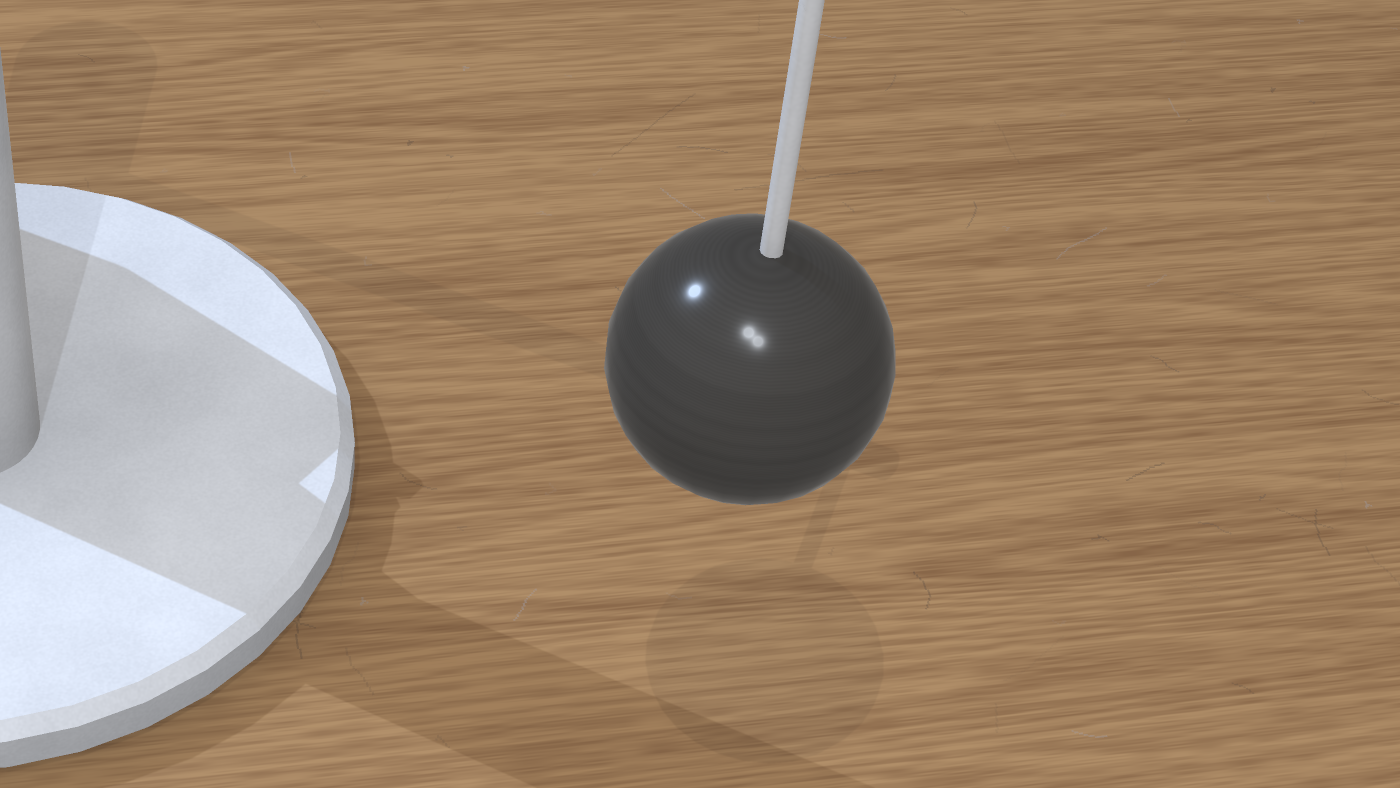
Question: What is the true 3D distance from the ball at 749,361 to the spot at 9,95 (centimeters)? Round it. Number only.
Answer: 33

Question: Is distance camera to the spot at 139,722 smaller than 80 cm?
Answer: Yes

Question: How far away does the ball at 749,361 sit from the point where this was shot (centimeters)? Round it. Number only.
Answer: 39

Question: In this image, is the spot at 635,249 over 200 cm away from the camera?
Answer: No

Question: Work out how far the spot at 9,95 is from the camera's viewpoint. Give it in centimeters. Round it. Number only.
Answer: 66

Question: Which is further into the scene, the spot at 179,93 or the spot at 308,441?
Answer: spot at 179,93

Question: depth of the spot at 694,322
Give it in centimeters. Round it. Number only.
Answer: 39

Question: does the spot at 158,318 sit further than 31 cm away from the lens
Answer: Yes

